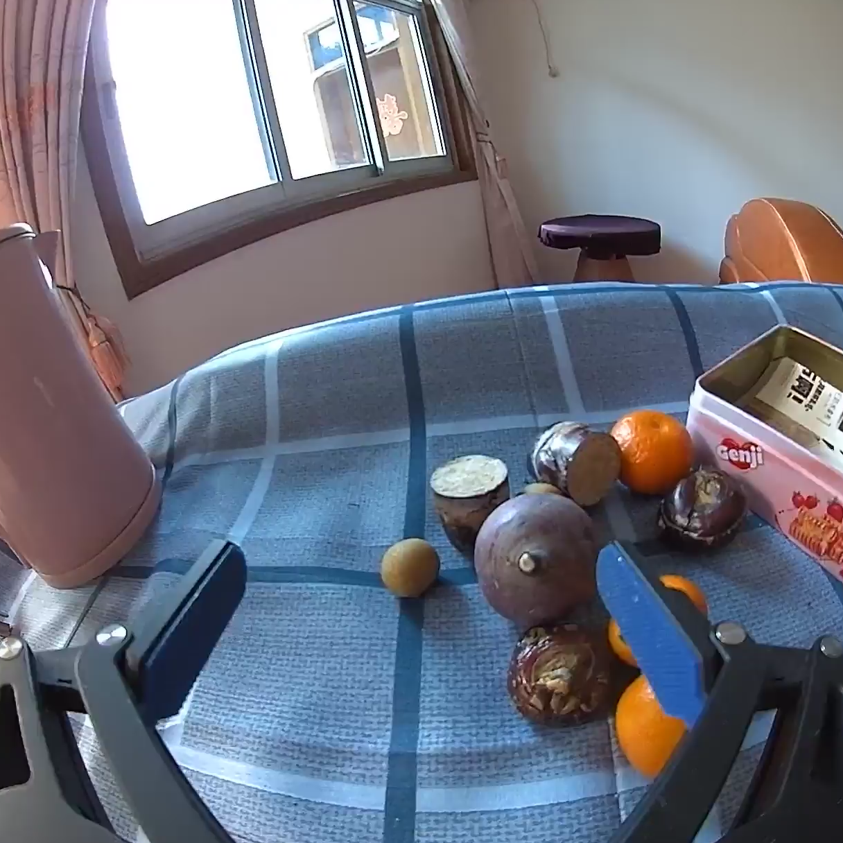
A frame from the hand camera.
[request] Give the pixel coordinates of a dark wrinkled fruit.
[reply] (701, 507)
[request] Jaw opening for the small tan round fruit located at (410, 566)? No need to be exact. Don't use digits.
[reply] Twenty-seven millimetres
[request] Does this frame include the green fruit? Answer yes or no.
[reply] No
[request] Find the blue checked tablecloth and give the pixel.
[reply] (328, 393)
